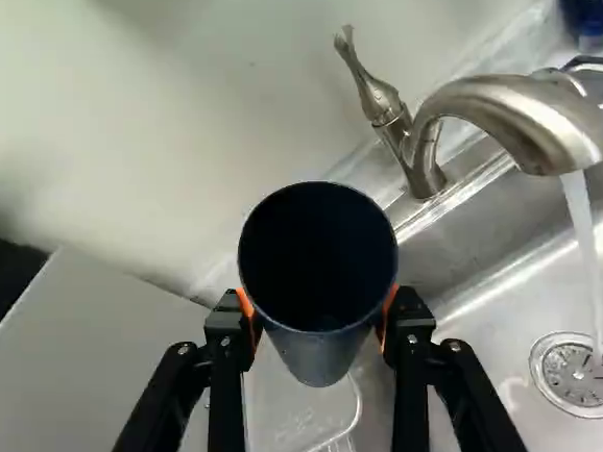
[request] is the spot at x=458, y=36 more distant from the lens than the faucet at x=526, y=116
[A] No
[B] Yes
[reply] [B]
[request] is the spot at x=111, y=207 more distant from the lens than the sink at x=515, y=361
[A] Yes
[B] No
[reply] [A]
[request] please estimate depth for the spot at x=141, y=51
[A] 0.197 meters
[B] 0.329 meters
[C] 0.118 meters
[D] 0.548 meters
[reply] [B]
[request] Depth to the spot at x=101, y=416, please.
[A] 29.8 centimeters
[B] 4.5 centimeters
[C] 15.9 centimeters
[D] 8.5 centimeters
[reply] [A]
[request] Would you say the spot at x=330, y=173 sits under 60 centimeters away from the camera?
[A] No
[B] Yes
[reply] [B]
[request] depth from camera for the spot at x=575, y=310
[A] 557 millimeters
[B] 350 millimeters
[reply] [B]
